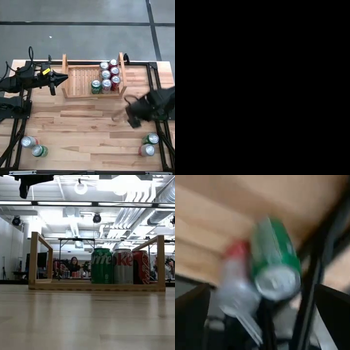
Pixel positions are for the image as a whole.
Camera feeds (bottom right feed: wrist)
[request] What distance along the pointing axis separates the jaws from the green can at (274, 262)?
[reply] Roughly 8 cm.
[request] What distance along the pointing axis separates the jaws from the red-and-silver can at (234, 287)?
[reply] Roughly 10 cm.
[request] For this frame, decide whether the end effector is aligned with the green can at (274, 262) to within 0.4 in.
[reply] No.
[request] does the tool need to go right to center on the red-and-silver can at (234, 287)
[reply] No.
